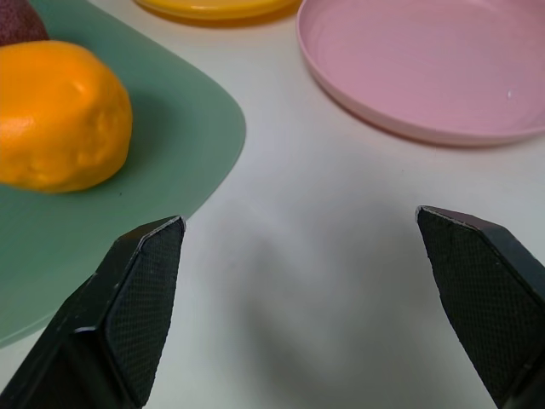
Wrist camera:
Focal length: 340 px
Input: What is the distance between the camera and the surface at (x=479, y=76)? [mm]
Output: 232
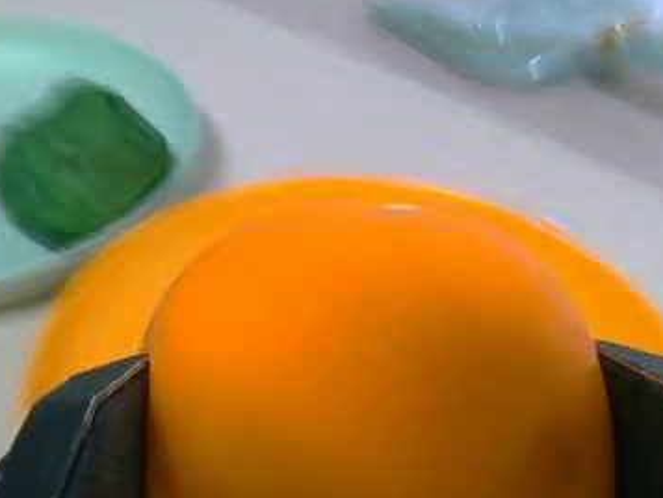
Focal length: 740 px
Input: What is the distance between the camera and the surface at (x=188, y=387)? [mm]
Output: 81
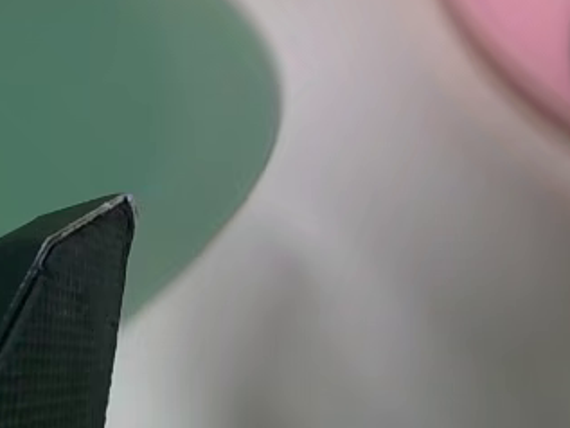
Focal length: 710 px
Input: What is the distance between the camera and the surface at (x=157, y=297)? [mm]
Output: 162
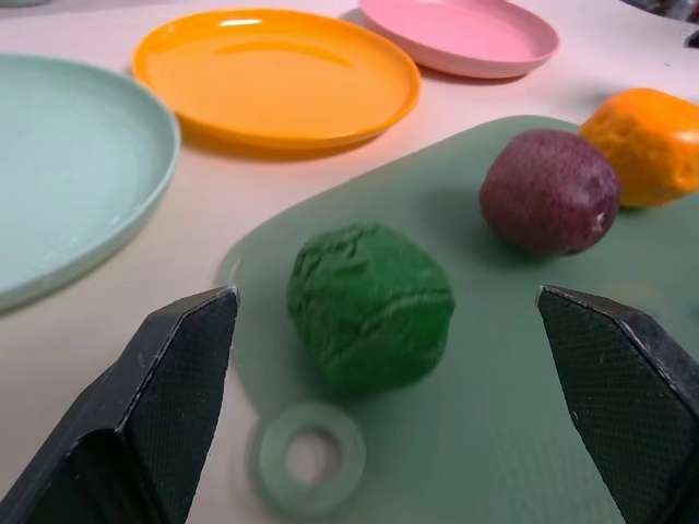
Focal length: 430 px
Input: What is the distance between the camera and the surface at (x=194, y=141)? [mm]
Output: 258
